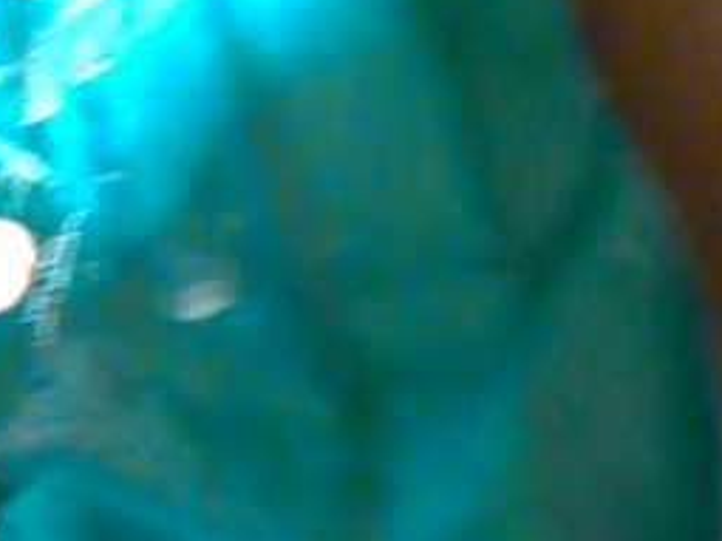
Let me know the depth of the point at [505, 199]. 86 mm
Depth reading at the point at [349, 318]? 84 mm
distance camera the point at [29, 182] 107 mm
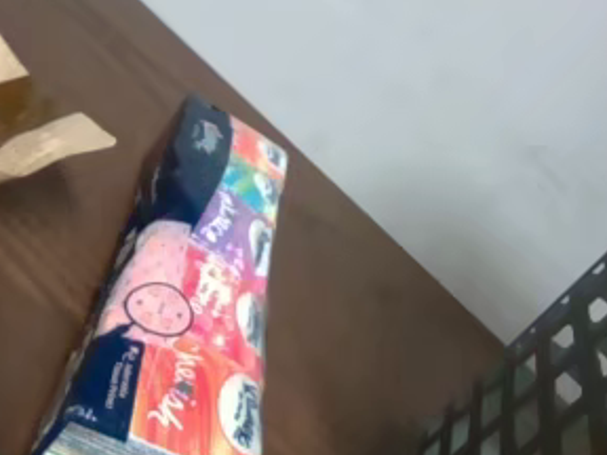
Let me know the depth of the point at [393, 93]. 599 mm
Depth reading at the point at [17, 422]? 263 mm
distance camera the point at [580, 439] 234 mm
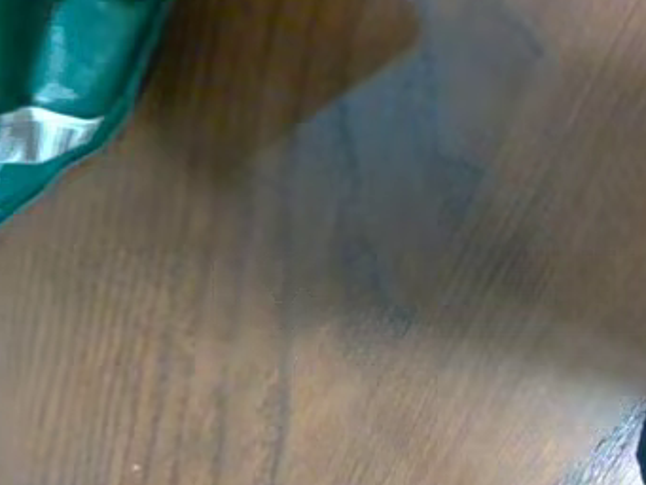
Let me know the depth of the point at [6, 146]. 141 mm
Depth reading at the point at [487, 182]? 126 mm
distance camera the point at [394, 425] 145 mm
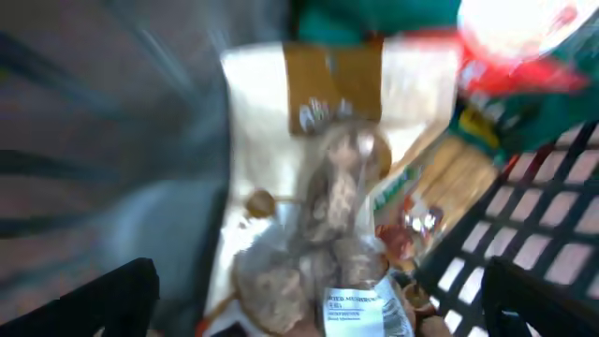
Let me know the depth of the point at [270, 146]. 232 mm
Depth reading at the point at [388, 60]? 190 mm
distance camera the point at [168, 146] 247 mm
